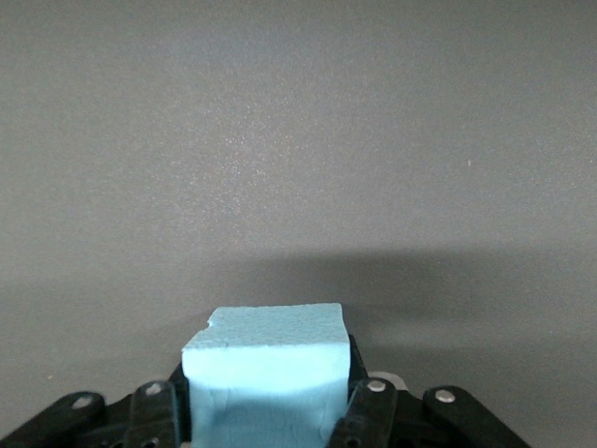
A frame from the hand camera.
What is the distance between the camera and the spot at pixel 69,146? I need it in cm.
18.1 cm
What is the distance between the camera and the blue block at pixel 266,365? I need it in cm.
12.1 cm
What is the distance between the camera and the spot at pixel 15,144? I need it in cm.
18.3 cm
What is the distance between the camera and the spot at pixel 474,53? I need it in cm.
17.2 cm
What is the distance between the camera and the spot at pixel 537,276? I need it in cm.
17.1 cm
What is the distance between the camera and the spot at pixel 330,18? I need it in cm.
17.5 cm
